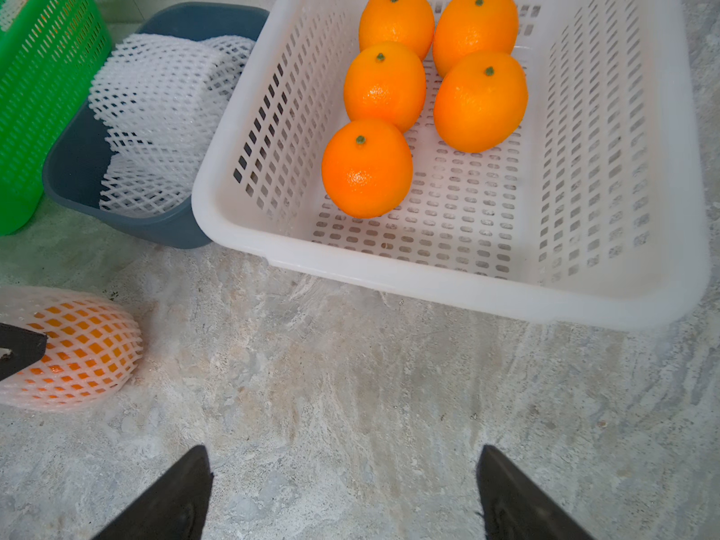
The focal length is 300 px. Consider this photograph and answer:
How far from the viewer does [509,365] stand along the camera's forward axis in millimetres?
237

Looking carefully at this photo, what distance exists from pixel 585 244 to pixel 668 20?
0.431ft

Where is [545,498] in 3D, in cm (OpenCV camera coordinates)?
(4.3, 5.0, 7.2)

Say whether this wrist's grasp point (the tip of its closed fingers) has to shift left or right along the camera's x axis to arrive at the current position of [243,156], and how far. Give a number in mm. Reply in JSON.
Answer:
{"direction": "left", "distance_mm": 74}

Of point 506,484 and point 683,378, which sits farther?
point 683,378

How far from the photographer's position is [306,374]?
241 millimetres

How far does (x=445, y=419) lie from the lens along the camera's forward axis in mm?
224

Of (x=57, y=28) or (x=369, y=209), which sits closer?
(x=369, y=209)

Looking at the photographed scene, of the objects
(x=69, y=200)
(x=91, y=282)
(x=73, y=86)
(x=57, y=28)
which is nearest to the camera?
(x=69, y=200)

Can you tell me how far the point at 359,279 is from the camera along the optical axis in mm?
160

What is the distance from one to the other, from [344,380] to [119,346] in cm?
17.6

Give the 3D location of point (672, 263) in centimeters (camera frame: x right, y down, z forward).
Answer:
(14.5, -0.2, 15.3)

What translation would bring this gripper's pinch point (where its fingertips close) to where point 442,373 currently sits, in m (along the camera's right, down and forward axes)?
(0.069, 0.020, 0.144)

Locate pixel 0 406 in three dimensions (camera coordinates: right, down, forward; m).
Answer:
(-0.322, 0.113, 0.243)

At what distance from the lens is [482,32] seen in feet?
0.937

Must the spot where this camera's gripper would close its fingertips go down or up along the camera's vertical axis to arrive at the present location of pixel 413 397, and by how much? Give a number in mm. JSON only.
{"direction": "down", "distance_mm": 36}

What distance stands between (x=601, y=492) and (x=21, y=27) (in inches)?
23.76

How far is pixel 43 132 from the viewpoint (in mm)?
321

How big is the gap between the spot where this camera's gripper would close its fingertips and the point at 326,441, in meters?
0.147

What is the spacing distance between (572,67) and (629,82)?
83 mm

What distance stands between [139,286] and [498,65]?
366mm

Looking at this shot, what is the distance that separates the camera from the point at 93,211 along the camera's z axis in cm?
23.2

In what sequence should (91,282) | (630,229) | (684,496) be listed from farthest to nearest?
(91,282) → (684,496) → (630,229)

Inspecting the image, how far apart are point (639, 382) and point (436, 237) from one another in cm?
17.3

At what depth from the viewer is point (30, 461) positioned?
0.225 metres

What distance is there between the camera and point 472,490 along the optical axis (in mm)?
207
